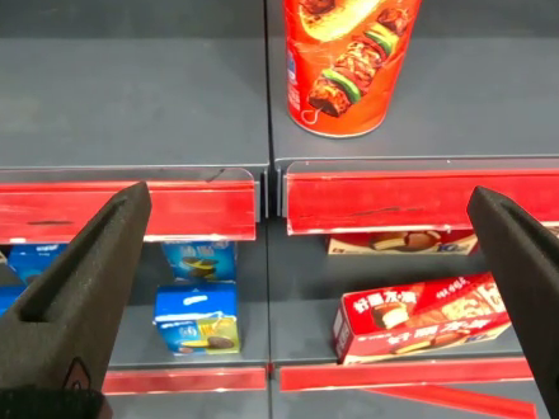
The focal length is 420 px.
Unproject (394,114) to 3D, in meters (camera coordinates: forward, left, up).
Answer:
(0.283, -0.079, 0.065)

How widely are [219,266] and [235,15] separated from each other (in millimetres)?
347

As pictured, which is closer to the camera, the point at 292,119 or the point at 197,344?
the point at 292,119

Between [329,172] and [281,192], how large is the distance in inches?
1.30

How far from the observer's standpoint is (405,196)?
0.852 ft

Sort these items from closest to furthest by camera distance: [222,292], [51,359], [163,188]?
[51,359]
[163,188]
[222,292]

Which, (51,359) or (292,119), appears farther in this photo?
(292,119)

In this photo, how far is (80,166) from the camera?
10.03 inches

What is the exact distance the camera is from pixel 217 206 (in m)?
0.258

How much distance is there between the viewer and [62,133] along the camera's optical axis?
0.272m

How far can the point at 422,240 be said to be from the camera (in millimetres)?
641

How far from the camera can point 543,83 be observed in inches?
12.06

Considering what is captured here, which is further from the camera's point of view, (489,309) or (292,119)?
(489,309)

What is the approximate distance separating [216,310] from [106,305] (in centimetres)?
41.3

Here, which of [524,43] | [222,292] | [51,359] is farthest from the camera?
[222,292]

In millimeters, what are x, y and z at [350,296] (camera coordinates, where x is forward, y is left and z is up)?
(532, -90, -112)

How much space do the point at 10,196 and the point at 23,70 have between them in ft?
0.398

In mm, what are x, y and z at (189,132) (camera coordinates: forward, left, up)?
(274, 59, 51)

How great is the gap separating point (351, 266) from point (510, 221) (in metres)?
0.566

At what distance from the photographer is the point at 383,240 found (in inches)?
25.10

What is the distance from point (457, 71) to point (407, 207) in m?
0.127

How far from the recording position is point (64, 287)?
8.4 centimetres

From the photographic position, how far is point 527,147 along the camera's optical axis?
0.267m
